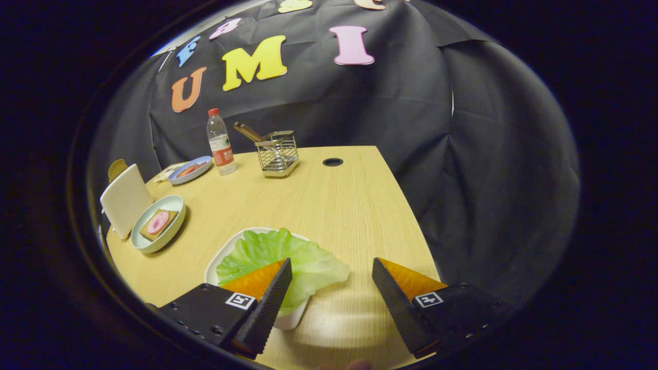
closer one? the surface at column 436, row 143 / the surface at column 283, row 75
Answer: The surface at column 283, row 75
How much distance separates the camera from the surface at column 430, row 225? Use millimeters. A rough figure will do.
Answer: Around 790 mm
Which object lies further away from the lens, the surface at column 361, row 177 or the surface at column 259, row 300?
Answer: The surface at column 361, row 177
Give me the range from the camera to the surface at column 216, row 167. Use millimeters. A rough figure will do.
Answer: Around 556 mm
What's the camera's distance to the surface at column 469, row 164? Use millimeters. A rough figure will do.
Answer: Around 468 mm
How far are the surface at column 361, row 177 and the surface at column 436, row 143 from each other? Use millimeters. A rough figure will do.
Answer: Around 527 mm
